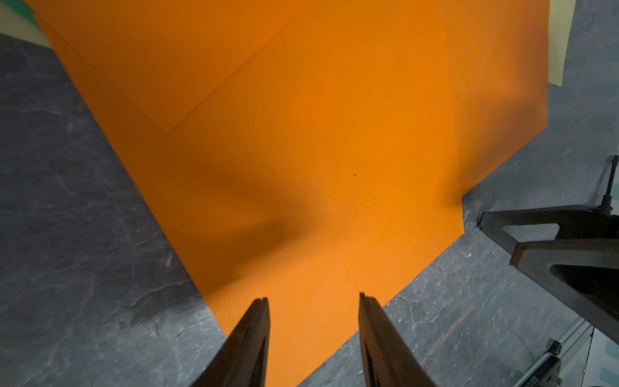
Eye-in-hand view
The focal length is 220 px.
Which is nearer in depth, the surface at column 345, row 319 or the surface at column 236, row 252?
The surface at column 236, row 252.

Which one's further back, the surface at column 309, row 46 or the surface at column 78, row 201?
The surface at column 309, row 46.

how far is the surface at column 258, row 59 from the surface at column 78, row 201 in real life
86 mm.

How far away does the surface at column 258, row 59 sit from the point where this was shot?
98 mm.

So how far away from us is the surface at column 454, row 9 in this picture?
146 mm.

